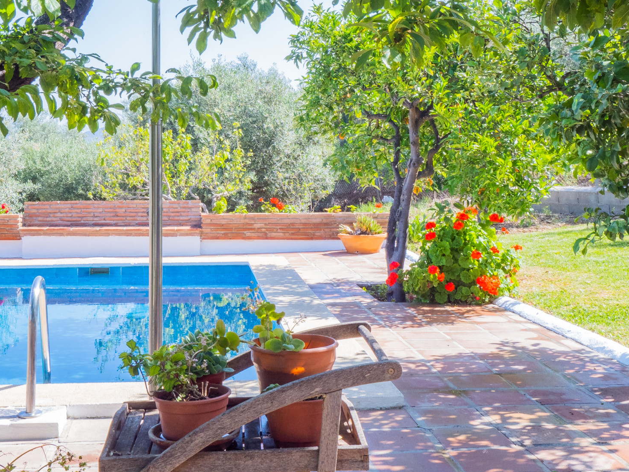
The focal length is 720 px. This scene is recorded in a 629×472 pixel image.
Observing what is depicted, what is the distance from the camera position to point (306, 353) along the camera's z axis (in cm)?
187

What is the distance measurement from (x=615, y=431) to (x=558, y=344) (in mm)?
1846

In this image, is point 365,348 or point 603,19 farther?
point 365,348

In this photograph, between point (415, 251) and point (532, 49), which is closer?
point (532, 49)

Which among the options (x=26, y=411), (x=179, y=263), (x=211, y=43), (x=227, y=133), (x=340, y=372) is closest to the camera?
(x=340, y=372)

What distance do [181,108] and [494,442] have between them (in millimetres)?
2446

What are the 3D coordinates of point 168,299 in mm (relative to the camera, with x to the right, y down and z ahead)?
(-1871, 813, 9111)

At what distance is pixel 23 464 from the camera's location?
3.38 meters

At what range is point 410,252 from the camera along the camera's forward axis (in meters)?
10.7

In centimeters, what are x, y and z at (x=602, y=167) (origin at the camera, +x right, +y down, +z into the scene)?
(144, -35, 381)

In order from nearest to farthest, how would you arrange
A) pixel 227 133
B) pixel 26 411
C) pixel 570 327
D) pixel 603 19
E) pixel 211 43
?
pixel 603 19, pixel 211 43, pixel 26 411, pixel 570 327, pixel 227 133

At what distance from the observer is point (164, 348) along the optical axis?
1.87 m

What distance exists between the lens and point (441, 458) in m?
3.63

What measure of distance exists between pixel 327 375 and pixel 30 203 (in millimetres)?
11126

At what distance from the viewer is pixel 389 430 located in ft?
13.1

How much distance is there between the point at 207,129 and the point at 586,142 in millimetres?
2374

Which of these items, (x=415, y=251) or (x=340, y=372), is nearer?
(x=340, y=372)

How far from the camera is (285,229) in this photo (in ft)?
38.8

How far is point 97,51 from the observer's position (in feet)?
7.40

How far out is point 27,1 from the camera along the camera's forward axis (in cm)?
183

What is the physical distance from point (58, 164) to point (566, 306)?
1115 cm

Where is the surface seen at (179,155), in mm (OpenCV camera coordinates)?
(-2411, -1436, 12645)

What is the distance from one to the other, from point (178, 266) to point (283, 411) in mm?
8693
